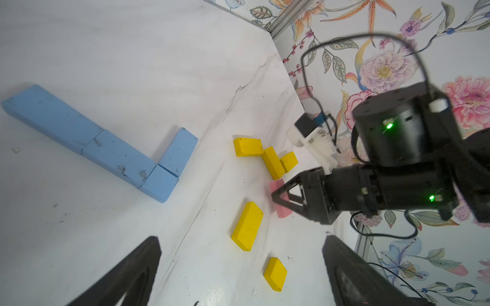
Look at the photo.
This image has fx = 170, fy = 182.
how should u move the fingers to reach the blue blocks located at 85,140 (side, height, depth) Looks like 14.8cm left, 2.2cm up and 8.5cm forward.
Estimate how far the yellow blocks located at 246,225 sits to the left or right of the gripper tips. Just about 0.6cm right.
